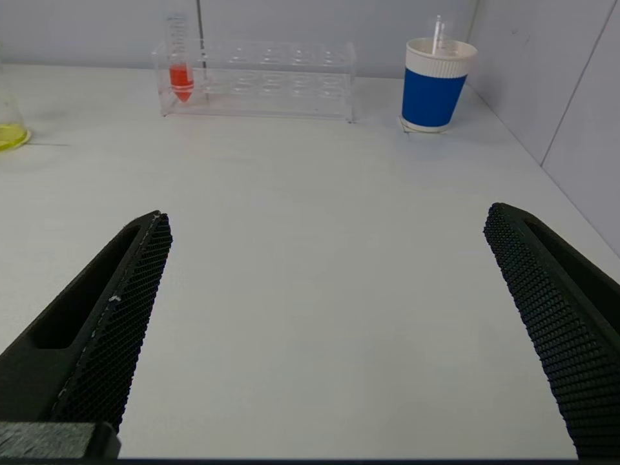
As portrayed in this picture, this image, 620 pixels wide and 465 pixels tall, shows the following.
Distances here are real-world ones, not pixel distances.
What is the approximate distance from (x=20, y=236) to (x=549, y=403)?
1.256ft

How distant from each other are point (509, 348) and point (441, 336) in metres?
0.042

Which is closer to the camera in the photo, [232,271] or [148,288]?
[148,288]

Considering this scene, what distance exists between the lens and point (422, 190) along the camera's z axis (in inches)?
15.99

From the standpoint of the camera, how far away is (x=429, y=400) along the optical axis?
0.761ft

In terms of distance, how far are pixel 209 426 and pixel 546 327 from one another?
0.579 ft

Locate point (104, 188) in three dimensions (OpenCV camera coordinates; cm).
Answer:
(-18.9, -4.0, 38.0)

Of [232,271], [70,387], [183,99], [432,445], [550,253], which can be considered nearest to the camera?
[70,387]

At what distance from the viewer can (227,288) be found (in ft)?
0.956

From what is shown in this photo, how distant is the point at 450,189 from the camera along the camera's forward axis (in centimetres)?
41.1

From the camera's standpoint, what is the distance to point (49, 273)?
0.293 metres

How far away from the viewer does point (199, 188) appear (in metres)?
0.388

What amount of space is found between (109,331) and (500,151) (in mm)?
489

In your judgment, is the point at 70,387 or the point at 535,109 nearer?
the point at 70,387

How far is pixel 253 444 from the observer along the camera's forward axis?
0.207 m

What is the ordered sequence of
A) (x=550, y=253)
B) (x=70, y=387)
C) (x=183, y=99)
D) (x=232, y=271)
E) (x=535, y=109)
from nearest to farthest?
(x=70, y=387)
(x=550, y=253)
(x=232, y=271)
(x=535, y=109)
(x=183, y=99)

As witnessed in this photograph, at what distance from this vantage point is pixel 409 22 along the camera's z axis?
2.076ft

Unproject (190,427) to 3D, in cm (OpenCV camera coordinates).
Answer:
(-6.2, 10.0, 21.2)

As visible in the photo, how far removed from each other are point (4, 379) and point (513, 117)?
1.871 ft

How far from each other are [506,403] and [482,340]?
43 mm

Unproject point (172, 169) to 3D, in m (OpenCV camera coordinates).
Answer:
(-0.137, -0.062, 0.413)

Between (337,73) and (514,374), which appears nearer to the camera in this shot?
(514,374)

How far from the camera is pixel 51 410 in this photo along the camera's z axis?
6.4cm
